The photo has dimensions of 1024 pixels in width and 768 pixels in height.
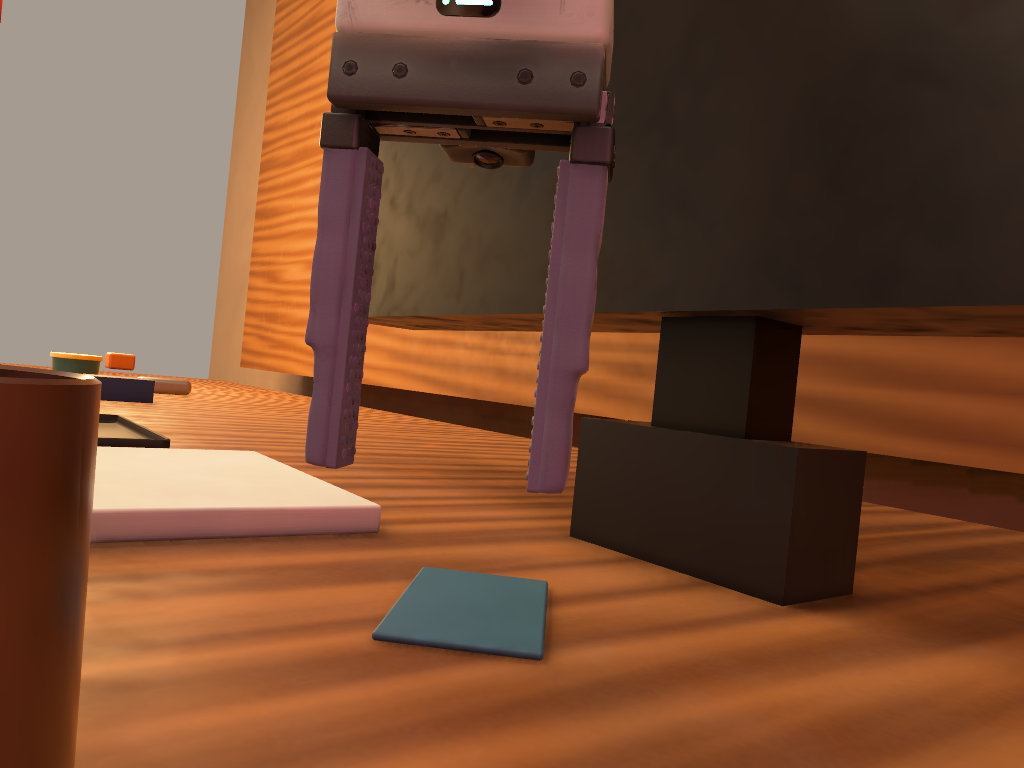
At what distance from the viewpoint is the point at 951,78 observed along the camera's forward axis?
0.286 m

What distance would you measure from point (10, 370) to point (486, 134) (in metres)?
0.168

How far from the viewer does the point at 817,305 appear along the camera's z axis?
32.1 centimetres

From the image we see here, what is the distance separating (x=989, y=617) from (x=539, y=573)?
8.24 inches

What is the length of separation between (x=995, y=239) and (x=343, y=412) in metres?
0.234

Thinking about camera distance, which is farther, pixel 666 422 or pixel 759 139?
pixel 666 422

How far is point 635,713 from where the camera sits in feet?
0.677

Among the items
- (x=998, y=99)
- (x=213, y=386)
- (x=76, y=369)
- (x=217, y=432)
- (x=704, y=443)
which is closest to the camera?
(x=998, y=99)

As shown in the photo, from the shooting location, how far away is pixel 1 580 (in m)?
0.088

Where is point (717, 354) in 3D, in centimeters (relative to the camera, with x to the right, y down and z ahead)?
(10.4, -1.5, 38.4)

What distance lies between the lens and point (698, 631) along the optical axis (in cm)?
28.6

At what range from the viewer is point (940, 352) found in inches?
29.78

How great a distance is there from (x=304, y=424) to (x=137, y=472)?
2.074 feet

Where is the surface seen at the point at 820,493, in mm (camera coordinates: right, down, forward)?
(141, 50, 347)

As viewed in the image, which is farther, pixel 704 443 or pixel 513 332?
pixel 513 332

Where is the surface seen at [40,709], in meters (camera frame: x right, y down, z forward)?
(-0.059, 0.041, 0.095)

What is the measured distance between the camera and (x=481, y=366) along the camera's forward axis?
1376 mm

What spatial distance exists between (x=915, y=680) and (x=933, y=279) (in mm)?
144

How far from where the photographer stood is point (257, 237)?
2.387 meters

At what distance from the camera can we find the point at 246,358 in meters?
2.379

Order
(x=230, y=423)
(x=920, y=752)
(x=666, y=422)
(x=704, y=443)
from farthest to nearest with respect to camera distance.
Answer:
(x=230, y=423) → (x=666, y=422) → (x=704, y=443) → (x=920, y=752)

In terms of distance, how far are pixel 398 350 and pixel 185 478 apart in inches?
47.51

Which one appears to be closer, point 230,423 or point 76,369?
point 230,423
